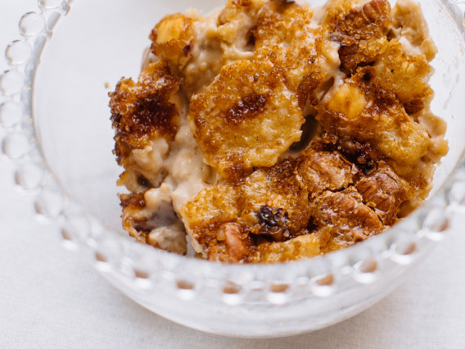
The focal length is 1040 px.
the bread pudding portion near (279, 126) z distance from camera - 24.8 centimetres.
